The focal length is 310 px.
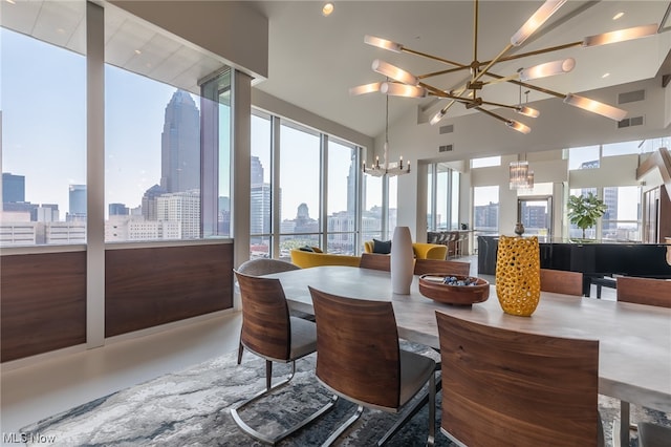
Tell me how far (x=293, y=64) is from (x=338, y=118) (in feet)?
6.55

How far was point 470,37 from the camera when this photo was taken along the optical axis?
5418 mm

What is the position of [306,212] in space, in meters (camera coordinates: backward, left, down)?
(-6.62, 0.61, -0.23)

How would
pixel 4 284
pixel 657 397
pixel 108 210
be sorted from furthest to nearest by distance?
pixel 108 210 > pixel 4 284 > pixel 657 397

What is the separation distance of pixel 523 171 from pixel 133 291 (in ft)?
27.1

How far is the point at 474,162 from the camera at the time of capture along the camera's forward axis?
39.4ft

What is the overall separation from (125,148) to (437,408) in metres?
3.69

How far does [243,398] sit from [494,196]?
38.8 feet

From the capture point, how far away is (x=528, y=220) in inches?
458

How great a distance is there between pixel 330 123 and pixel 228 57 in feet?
11.2

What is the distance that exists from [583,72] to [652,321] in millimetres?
7078

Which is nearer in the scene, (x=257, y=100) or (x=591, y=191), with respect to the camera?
(x=257, y=100)

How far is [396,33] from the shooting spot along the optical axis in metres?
4.95

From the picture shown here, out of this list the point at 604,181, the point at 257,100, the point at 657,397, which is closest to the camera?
the point at 657,397

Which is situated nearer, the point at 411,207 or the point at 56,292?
the point at 56,292

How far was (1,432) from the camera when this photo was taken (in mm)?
1774

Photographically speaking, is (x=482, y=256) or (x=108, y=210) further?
(x=482, y=256)

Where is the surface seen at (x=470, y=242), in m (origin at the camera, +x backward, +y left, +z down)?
(-12.06, -5.22, 0.75)

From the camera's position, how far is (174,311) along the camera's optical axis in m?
3.54

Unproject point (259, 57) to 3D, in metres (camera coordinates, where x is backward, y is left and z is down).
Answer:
(-4.08, 1.00, -2.18)

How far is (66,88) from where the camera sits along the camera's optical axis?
282cm

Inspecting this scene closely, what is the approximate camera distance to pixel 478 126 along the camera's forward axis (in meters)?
6.78

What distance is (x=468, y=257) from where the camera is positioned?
11.4 metres
